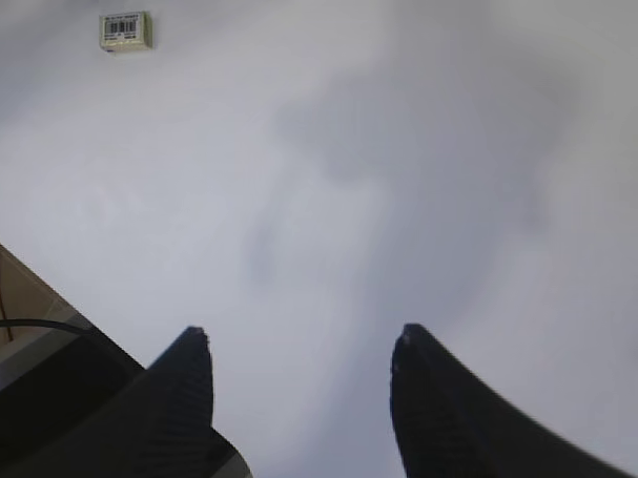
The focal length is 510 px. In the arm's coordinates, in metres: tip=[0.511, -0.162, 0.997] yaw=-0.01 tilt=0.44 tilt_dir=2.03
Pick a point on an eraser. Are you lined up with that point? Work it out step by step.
Eraser: pixel (125, 29)
Going straight down, the gripper lands at: (361, 260)
Error right in the picture ≈ -0.158 m
Error up in the picture ≈ 0.154 m
Picture right, in the arm's axes = (cos(yaw), sin(yaw)) = (cos(-0.01), sin(-0.01)) = (1.000, -0.010)
Picture up, in the arm's axes = (-sin(yaw), cos(yaw)) = (0.010, 1.000)
Move = error right × picture right + error up × picture up = -0.158 × (1.000, -0.010) + 0.154 × (0.010, 1.000) = (-0.156, 0.156) m
Goal = tip + move = (0.511, -0.162) + (-0.156, 0.156) = (0.355, -0.006) m
Length of the move = √((-0.156)² + 0.156²) = 0.221 m
Lined up (within 0.02 m)? 0.221 ≥ 0.02, so no
